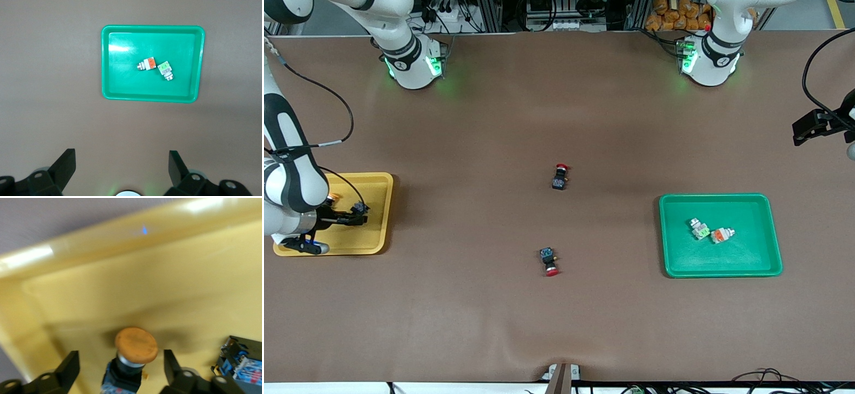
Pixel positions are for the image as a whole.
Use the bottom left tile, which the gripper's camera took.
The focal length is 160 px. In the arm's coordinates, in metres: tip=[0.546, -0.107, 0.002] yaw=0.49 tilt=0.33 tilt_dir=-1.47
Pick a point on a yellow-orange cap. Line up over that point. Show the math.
Yellow-orange cap: pixel (135, 345)
Spot straight below the gripper: (121, 354)
Gap right in the picture ≈ 0.016 m
Gap up in the picture ≈ 0.026 m
Picture right, in the arm's axes = (cos(yaw), sin(yaw)) = (cos(0.49), sin(0.49)) = (0.882, 0.471)
Picture up, in the arm's axes = (-sin(yaw), cos(yaw)) = (-0.471, 0.882)
Move = gap right × picture right + gap up × picture up = 0.016 × (0.882, 0.471) + 0.026 × (-0.471, 0.882) = (0.002, 0.030) m
New position = tip + move = (0.546, -0.107) + (0.002, 0.030) = (0.548, -0.077) m
Distance to move = √(0.002² + 0.030²) = 0.030 m
Already lined up (within 0.02 m)? 0.030 ≥ 0.02, so no
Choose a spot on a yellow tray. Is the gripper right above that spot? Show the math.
Yellow tray: pixel (122, 279)
Spot straight below the gripper: (121, 354)
Gap right in the picture ≈ 0.002 m
Gap up in the picture ≈ 0.078 m
Picture right, in the arm's axes = (cos(yaw), sin(yaw)) = (cos(0.49), sin(0.49)) = (0.882, 0.471)
Picture up, in the arm's axes = (-sin(yaw), cos(yaw)) = (-0.471, 0.882)
Move = gap right × picture right + gap up × picture up = 0.002 × (0.882, 0.471) + 0.078 × (-0.471, 0.882) = (-0.035, 0.070) m
New position = tip + move = (0.546, -0.107) + (-0.035, 0.070) = (0.511, -0.037) m
Distance to move = √((-0.035)² + 0.070²) = 0.078 m
Lined up (within 0.02 m)? 0.078 ≥ 0.02, so no
